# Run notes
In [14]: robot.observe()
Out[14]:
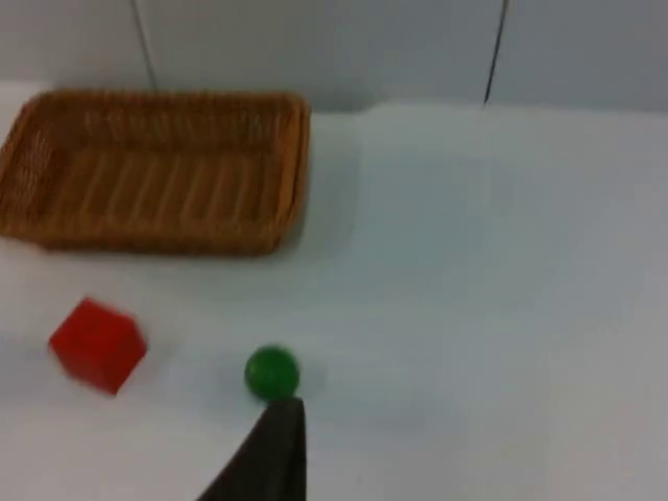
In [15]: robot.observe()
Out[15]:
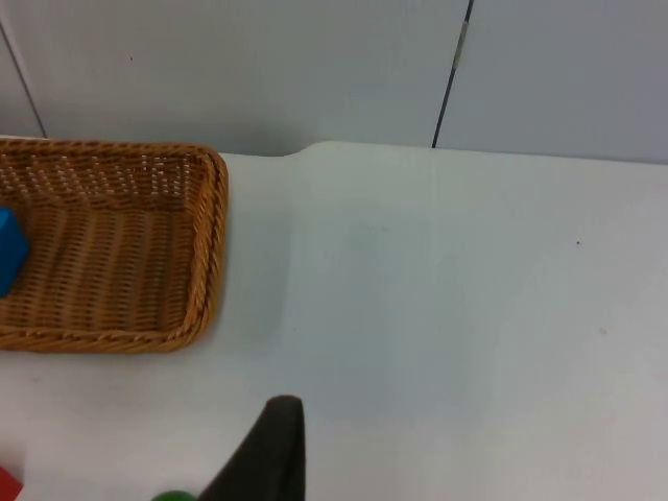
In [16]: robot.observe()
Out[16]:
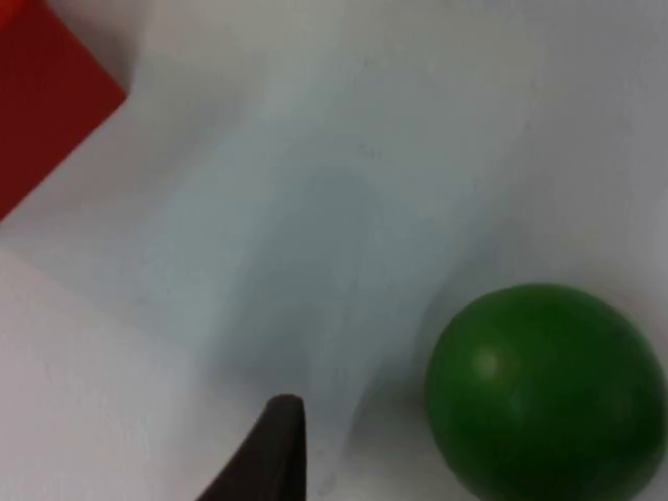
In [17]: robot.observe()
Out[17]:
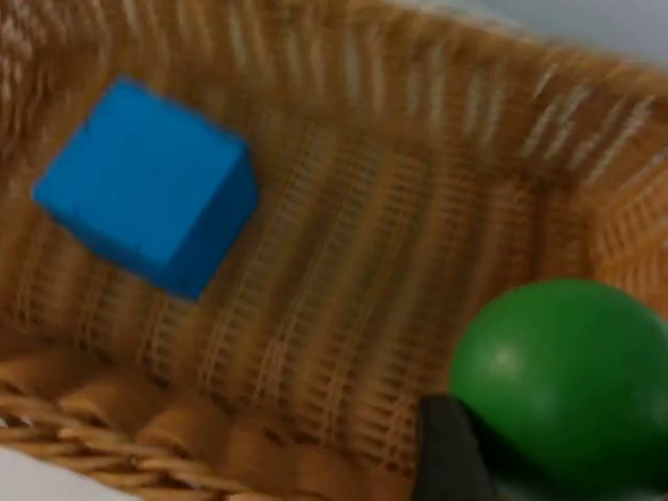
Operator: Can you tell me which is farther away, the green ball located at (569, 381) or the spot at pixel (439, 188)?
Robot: The spot at pixel (439, 188).
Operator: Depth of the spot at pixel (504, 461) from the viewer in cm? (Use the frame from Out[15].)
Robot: 46.0 cm.
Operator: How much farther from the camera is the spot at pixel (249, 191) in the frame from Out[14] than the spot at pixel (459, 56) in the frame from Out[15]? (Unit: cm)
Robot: 10.1 cm.
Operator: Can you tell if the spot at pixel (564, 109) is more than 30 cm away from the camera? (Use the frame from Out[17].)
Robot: No.
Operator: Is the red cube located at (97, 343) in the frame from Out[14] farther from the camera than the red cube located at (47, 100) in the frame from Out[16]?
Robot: Yes.
